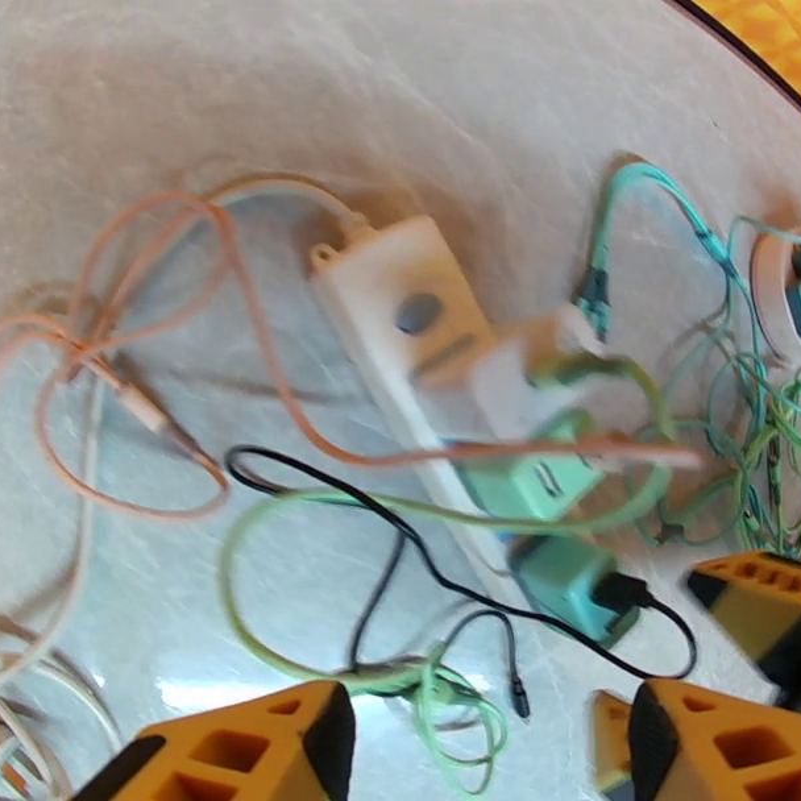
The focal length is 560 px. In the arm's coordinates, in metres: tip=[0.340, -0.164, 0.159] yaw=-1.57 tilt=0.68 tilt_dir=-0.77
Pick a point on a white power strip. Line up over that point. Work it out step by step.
White power strip: at (394, 293)
Going straight down, the gripper lands at: (309, 536)
Gap right in the picture ≈ 0.027 m
Gap up in the picture ≈ 0.096 m
Picture right, in the arm's axes = (cos(yaw), sin(yaw)) = (cos(-1.57), sin(-1.57)) = (0.001, -1.000)
Picture up, in the arm's axes = (-sin(yaw), cos(yaw)) = (1.000, 0.001)
Move = gap right × picture right + gap up × picture up = 0.027 × (0.001, -1.000) + 0.096 × (1.000, 0.001) = (0.096, -0.027) m
Goal = tip + move = (0.340, -0.164) + (0.096, -0.027) = (0.436, -0.191) m
Distance to move = √(0.096² + (-0.027)²) = 0.100 m
Lined up before the move (within 0.02 m)? 0.100 ≥ 0.02, so no
